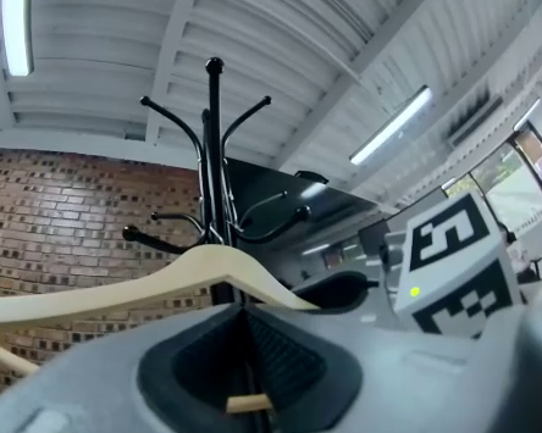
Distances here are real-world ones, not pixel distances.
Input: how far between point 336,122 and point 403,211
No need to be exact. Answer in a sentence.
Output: That's roughly 1.2 meters.
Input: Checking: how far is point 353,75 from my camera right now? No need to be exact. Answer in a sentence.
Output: The camera is 1.2 meters from point 353,75.
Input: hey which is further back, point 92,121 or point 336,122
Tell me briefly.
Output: Point 336,122, by depth.
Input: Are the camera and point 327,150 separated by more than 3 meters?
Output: no
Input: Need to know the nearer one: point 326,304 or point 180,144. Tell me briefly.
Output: Point 326,304, it seems.
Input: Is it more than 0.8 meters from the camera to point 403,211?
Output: yes
